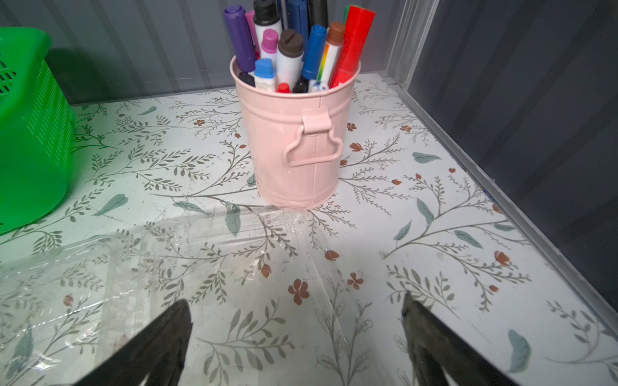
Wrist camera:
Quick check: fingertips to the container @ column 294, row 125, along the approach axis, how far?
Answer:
9.7 cm from the fingertips.
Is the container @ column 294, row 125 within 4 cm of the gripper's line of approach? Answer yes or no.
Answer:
no
